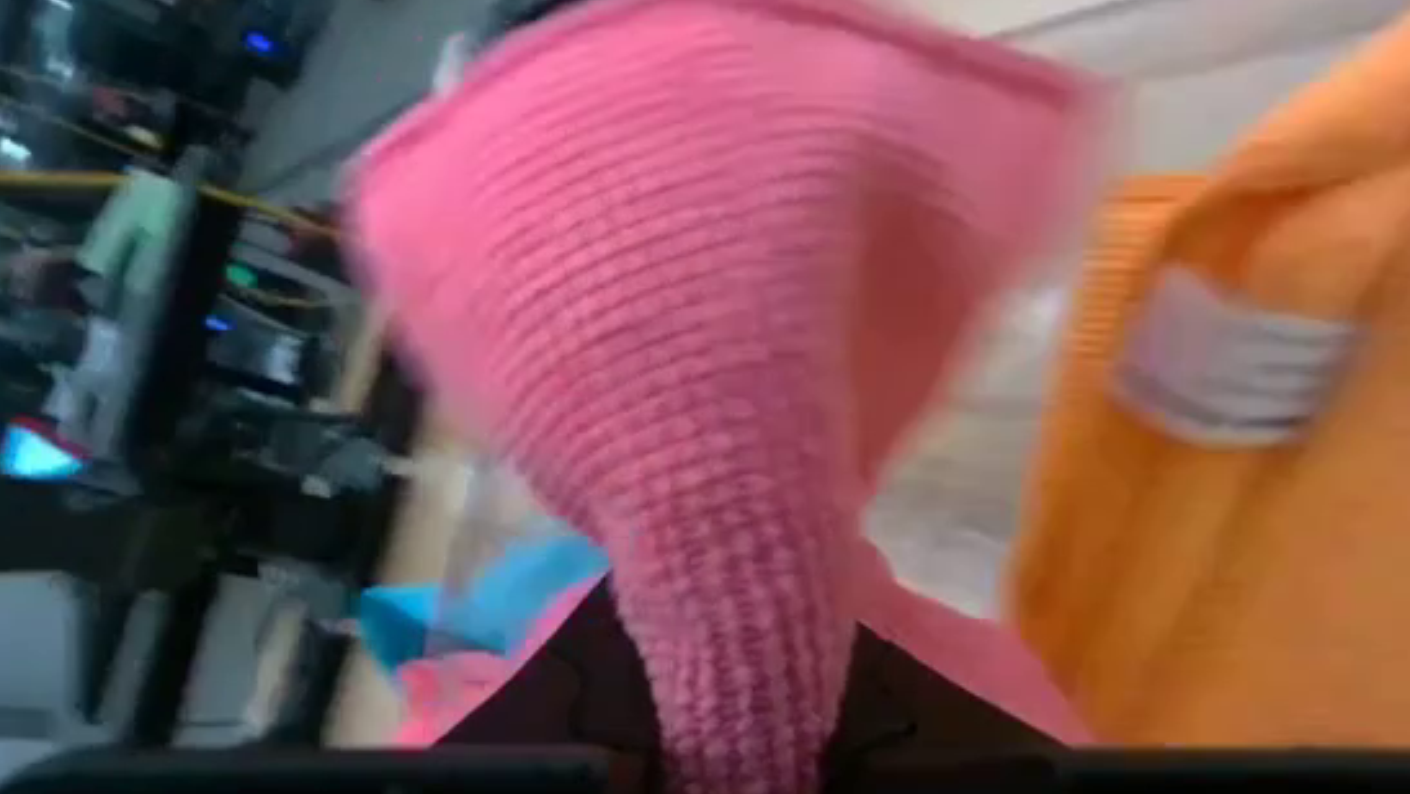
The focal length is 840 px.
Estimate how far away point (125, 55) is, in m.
4.028
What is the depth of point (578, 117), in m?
0.073
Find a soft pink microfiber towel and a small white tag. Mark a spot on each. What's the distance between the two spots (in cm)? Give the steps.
Soft pink microfiber towel: pixel (694, 228), depth ≈ 7.0 cm
Small white tag: pixel (1228, 369), depth ≈ 16.8 cm
Gap in the image plane ≈ 11.7 cm
Depth gap = 16.8 - 7.0 = 9.8 cm
Total distance = √(gap in the image plane² + depth gap²) = √(11.7² + 9.8²) = 15.3 cm
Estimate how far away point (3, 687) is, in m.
3.766
